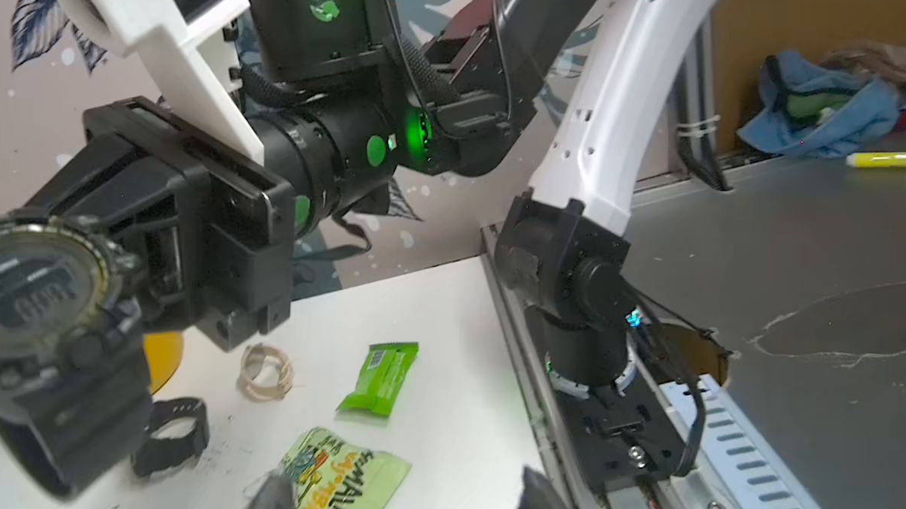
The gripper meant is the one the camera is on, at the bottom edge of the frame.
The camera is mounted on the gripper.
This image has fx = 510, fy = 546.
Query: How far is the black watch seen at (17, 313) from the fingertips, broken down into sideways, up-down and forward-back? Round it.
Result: 10cm left / 1cm up / 4cm forward
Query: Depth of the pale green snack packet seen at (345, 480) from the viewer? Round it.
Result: approx. 39cm
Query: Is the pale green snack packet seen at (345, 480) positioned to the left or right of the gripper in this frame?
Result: left
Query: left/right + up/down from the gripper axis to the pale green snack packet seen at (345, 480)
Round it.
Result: 4cm left / 27cm down
